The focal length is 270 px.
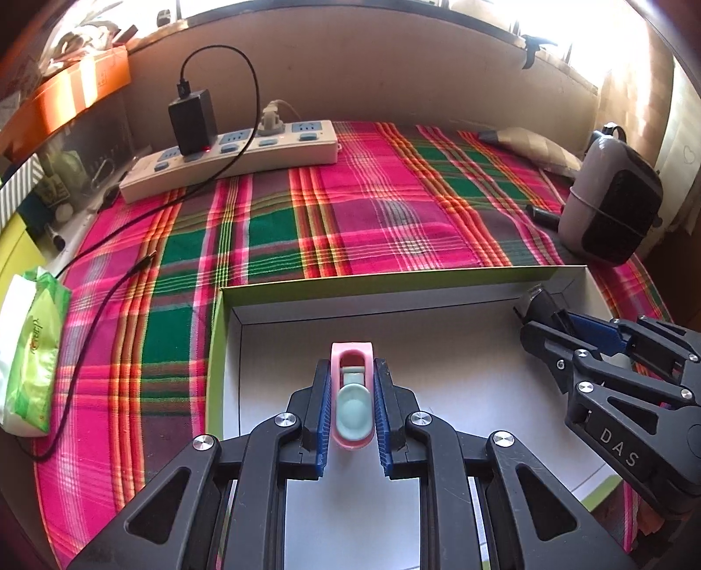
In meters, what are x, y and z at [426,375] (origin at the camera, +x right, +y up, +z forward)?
(0.040, -0.040, 0.133)

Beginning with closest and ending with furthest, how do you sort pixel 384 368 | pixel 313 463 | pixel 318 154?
pixel 313 463
pixel 384 368
pixel 318 154

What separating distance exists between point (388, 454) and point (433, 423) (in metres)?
0.017

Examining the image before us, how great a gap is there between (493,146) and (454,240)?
28.1 cm

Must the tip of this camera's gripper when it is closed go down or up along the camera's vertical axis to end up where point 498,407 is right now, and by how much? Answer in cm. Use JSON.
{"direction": "down", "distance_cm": 2.5}

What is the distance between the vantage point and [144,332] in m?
0.136

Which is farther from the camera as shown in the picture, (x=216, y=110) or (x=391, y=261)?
(x=216, y=110)

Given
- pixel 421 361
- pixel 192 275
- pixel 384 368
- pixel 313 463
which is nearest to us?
pixel 313 463

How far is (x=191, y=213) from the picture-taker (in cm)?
20.3

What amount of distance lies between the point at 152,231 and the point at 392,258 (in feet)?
0.689

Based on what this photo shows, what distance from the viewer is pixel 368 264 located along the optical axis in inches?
6.84

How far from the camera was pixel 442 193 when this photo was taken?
0.234 metres

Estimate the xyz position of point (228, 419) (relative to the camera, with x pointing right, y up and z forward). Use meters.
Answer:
(-0.054, -0.053, 0.102)

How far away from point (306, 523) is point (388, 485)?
0.042 meters

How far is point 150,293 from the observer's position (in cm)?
15.2

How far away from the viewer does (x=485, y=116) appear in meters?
0.353

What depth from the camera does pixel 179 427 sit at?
0.109 meters

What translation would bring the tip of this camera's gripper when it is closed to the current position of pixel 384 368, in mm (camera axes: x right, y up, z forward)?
(14, 7, -24)

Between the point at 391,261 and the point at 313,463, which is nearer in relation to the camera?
the point at 313,463

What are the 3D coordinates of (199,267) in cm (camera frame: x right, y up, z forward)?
(-10.5, 2.2, 16.7)

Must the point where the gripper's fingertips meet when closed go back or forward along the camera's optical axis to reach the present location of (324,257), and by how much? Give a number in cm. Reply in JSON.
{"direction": "forward", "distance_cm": 4.4}

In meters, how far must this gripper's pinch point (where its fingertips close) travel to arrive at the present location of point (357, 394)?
0.030

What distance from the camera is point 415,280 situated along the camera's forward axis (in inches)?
5.21

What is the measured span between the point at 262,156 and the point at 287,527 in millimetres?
284

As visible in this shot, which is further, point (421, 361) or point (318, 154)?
point (318, 154)

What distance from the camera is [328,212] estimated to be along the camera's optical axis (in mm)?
200

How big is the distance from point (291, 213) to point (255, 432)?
0.548 ft
